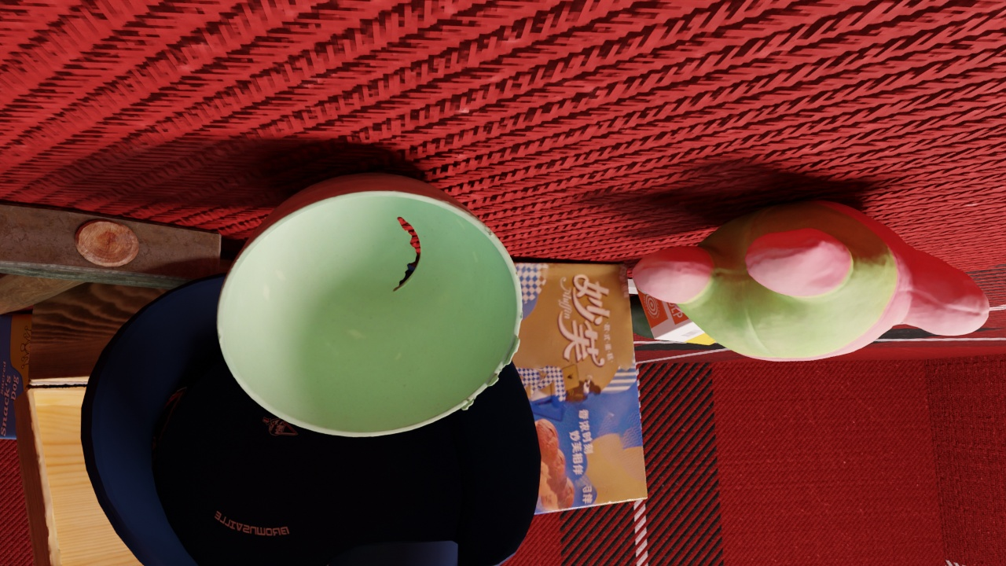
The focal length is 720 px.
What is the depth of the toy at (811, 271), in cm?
45.7
